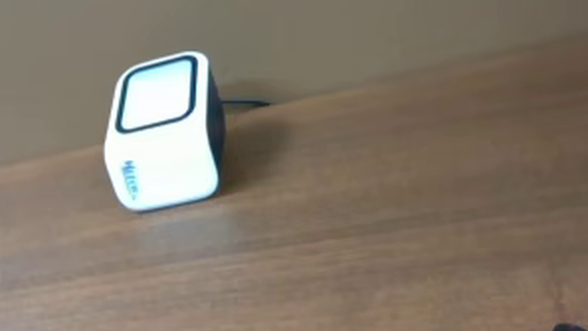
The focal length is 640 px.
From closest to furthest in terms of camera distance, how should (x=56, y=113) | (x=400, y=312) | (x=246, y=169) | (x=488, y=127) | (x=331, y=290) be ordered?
(x=400, y=312) < (x=331, y=290) < (x=488, y=127) < (x=246, y=169) < (x=56, y=113)

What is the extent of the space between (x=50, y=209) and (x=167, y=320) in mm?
231

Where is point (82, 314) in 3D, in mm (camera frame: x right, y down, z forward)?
(-144, 100, 431)

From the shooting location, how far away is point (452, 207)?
1.402 ft

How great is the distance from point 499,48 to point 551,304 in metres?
0.320

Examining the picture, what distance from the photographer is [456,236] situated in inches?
15.81

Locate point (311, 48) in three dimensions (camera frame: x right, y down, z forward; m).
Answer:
(0.016, -0.111, 0.608)

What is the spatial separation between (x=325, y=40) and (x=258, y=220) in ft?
0.698

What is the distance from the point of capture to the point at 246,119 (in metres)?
0.625

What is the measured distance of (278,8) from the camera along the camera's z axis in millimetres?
589

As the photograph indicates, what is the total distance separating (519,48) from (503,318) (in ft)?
1.086

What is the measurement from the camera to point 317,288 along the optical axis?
0.395 meters

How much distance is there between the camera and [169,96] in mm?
528

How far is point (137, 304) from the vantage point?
1.396 ft

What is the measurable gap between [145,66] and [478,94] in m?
0.287

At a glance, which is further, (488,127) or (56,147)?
(56,147)

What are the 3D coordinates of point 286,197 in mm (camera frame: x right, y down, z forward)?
(-7, 23, 491)

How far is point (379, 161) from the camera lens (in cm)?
49.8

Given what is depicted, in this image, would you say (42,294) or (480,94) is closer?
(42,294)

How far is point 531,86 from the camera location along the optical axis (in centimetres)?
53.4

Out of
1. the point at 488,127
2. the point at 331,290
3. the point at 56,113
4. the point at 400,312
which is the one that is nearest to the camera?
the point at 400,312

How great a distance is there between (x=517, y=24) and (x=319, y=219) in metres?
0.278
